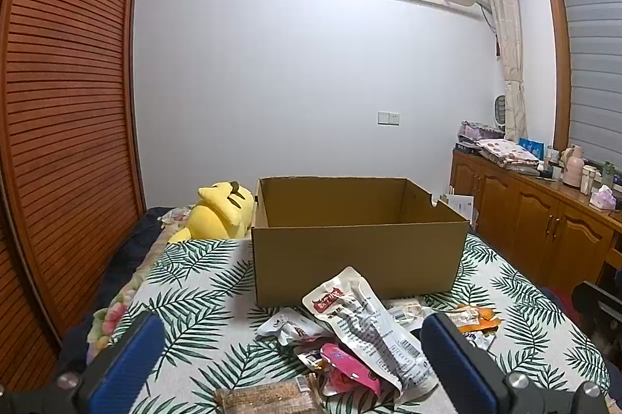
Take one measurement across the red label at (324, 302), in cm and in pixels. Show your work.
Actual span ≈ 3.7 cm
Endpoints: (315, 309), (341, 291)
Apparent span = sqrt((341 - 315)^2 + (309 - 291)^2) = 32 px
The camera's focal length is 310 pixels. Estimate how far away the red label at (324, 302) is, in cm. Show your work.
Depth = focal length * actual span / apparent span = 310 * 3.7 / 32 = 35.8 cm
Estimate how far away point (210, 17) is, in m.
1.740
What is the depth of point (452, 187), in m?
2.297
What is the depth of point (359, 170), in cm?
227.6
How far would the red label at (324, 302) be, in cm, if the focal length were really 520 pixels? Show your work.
Depth = focal length * actual span / apparent span = 520 * 3.7 / 32 = 60.1 cm
